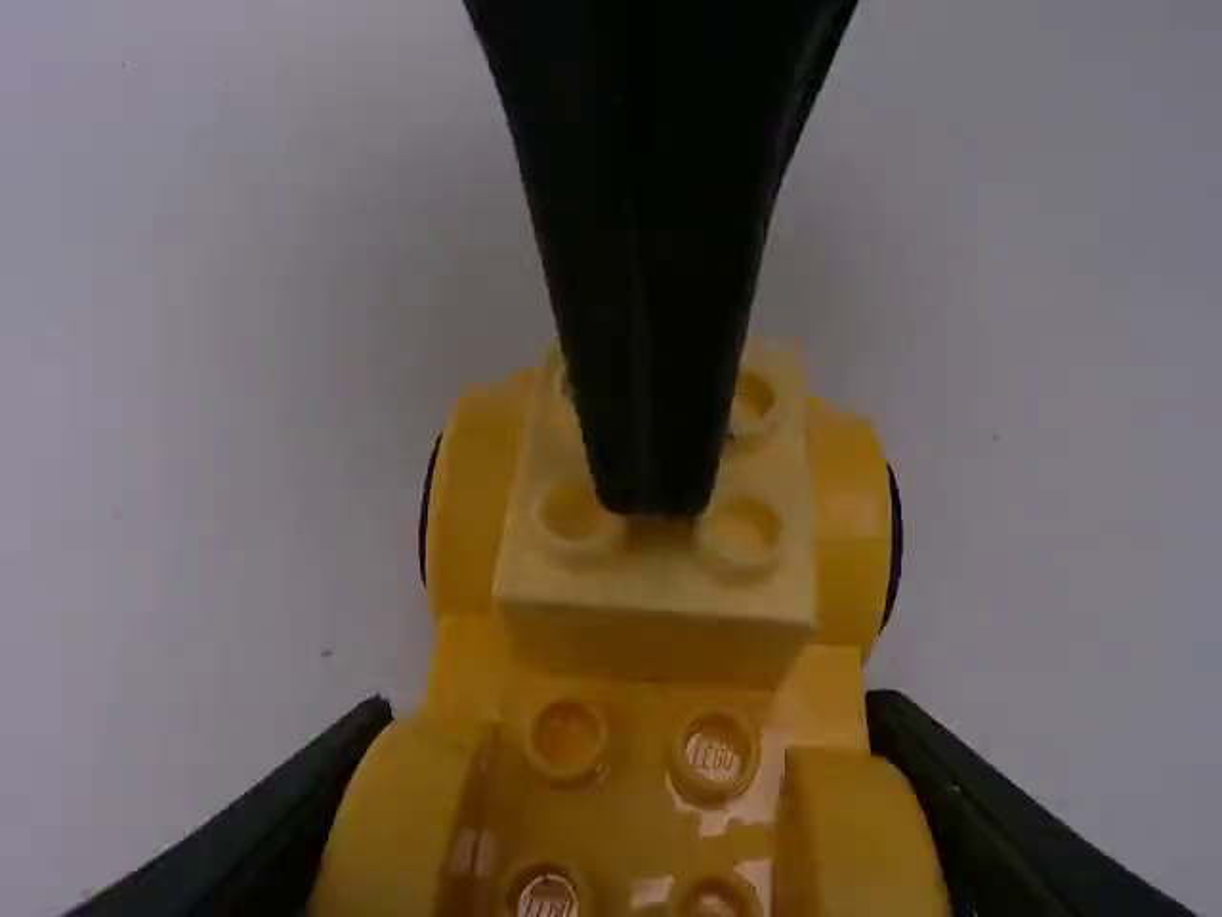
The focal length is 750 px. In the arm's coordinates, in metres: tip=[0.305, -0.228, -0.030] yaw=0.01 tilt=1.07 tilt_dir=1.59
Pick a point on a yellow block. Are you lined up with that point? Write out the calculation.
Yellow block: pixel (631, 833)
Where the gripper would land, going straight down: (631, 736)
Gap right in the picture ≈ 0.001 m
Gap up in the picture ≈ -0.014 m
Picture right, in the arm's axes = (cos(yaw), sin(yaw)) = (cos(0.01), sin(0.01)) = (1.000, 0.010)
Picture up, in the arm's axes = (-sin(yaw), cos(yaw)) = (-0.010, 1.000)
Move = gap right · picture right + gap up · picture up = 0.001 · (1.000, 0.010) + (-0.014) · (-0.010, 1.000) = (0.001, -0.014) m
Target = tip + move = (0.305, -0.228) + (0.001, -0.014) = (0.306, -0.242) m
Length of the move = √(0.001² + (-0.014)²) = 0.014 m
Lined up (within 0.02 m)? 0.014 < 0.02, so yes
